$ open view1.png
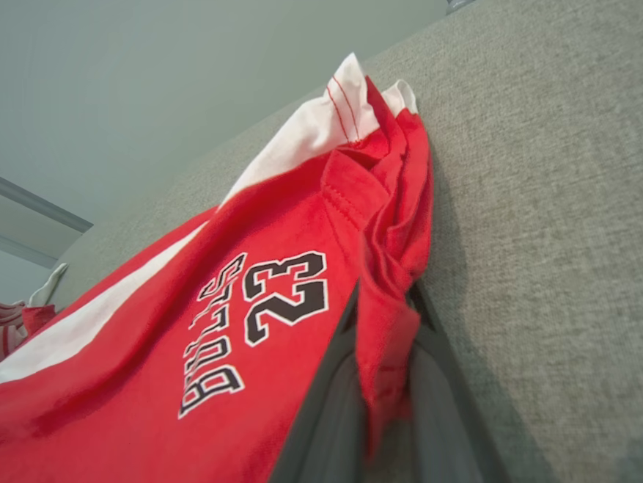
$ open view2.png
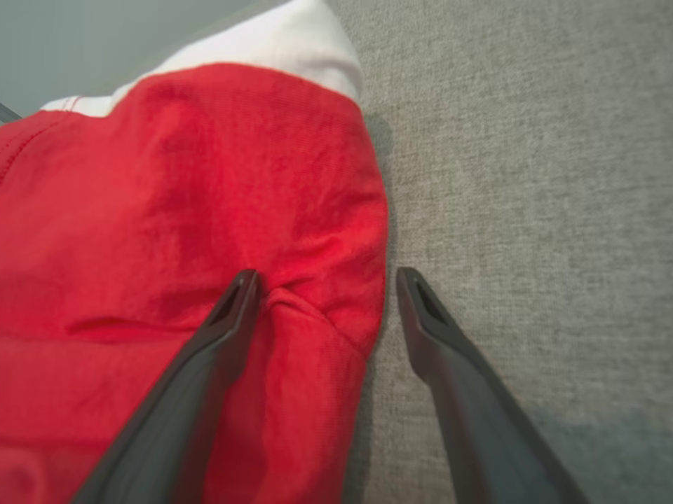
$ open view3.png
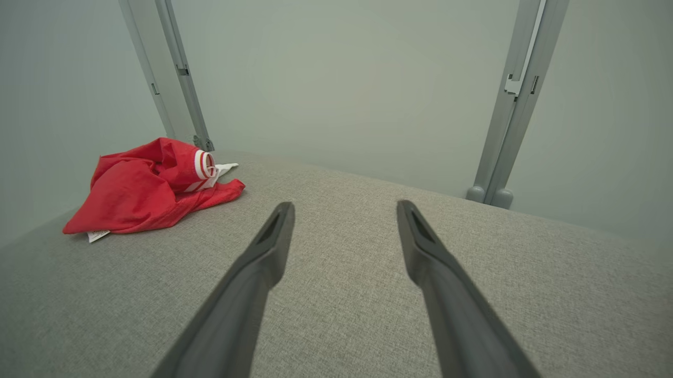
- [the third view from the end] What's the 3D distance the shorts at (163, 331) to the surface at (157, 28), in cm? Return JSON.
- {"value_cm": 48}
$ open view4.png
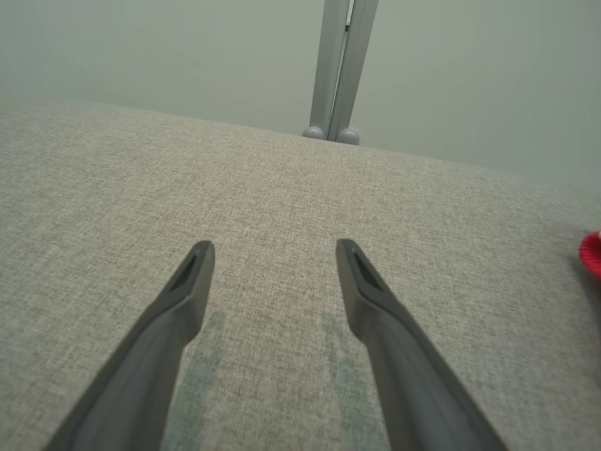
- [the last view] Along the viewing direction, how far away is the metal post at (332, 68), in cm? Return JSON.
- {"value_cm": 48}
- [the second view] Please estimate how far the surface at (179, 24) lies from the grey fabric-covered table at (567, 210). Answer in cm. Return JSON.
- {"value_cm": 64}
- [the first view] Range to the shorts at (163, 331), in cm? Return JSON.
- {"value_cm": 17}
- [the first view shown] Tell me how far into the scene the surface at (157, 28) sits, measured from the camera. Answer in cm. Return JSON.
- {"value_cm": 50}
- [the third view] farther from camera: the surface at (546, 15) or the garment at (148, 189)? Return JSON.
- {"value": "surface at (546, 15)"}
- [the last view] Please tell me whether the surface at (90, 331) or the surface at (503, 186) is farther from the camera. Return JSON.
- {"value": "surface at (503, 186)"}
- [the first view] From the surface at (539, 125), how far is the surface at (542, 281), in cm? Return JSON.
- {"value_cm": 6}
